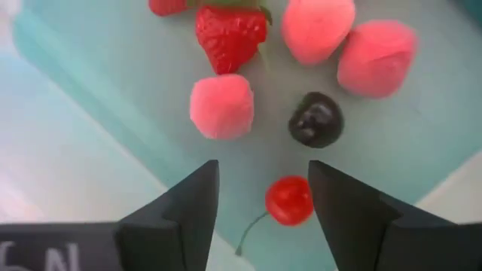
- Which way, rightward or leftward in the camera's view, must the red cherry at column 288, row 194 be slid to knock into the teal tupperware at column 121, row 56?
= leftward
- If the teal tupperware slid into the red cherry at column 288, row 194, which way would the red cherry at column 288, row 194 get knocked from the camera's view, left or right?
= right
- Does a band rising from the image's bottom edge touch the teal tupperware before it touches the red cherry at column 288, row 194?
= no
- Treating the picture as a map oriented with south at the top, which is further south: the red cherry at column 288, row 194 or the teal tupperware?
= the teal tupperware
